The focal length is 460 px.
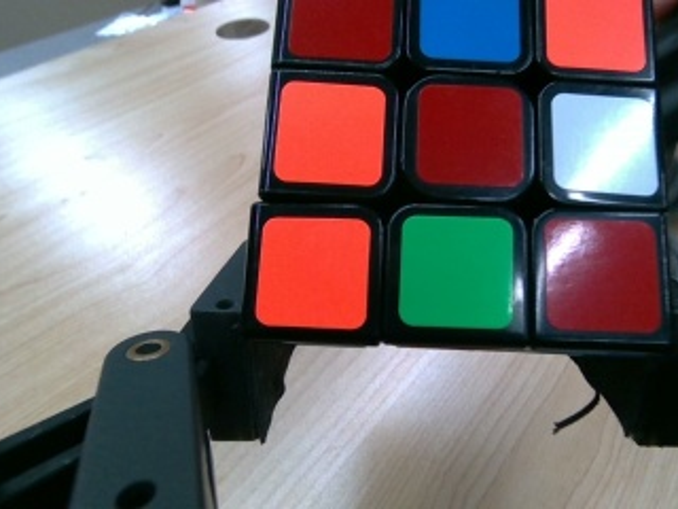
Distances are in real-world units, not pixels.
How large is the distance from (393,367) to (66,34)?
1835 mm

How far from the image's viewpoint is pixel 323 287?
6.9 centimetres

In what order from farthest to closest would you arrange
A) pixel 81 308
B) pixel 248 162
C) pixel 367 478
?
1. pixel 248 162
2. pixel 81 308
3. pixel 367 478

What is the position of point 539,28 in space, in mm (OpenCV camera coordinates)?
(32, -36, 70)

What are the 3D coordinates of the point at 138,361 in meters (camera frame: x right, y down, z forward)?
(-0.030, 0.016, 0.071)

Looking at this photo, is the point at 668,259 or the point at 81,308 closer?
the point at 668,259

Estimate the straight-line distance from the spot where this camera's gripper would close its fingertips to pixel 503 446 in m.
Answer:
0.078

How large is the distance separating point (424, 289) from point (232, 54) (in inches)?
15.04

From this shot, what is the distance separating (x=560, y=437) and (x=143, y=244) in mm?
205

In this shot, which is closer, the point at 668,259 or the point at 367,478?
the point at 668,259

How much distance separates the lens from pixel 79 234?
24.8 cm

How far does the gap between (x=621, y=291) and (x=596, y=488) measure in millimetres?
110

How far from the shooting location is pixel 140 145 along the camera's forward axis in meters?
0.304

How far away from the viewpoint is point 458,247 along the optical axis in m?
0.068

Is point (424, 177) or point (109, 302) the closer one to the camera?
point (424, 177)

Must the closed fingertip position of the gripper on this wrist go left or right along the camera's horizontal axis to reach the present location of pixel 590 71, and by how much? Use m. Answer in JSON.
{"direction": "right", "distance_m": 0.019}

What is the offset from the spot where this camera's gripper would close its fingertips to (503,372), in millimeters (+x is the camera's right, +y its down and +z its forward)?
(42, 37, 58)

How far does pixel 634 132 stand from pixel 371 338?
0.168 feet

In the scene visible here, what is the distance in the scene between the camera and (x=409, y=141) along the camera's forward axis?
7.0 centimetres

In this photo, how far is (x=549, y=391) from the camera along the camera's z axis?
16.2 centimetres

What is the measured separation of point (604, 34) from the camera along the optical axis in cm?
6.9

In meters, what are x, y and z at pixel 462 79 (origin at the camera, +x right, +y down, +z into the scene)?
(0.020, -0.027, 0.071)

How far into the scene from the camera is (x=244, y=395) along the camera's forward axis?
3.10 inches

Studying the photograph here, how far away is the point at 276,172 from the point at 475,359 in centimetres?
13.1

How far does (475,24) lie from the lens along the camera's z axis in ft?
0.234

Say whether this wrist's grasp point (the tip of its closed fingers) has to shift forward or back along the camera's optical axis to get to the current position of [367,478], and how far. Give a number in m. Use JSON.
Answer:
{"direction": "forward", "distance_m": 0.038}

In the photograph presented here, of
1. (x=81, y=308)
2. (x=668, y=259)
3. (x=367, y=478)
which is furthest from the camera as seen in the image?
(x=81, y=308)
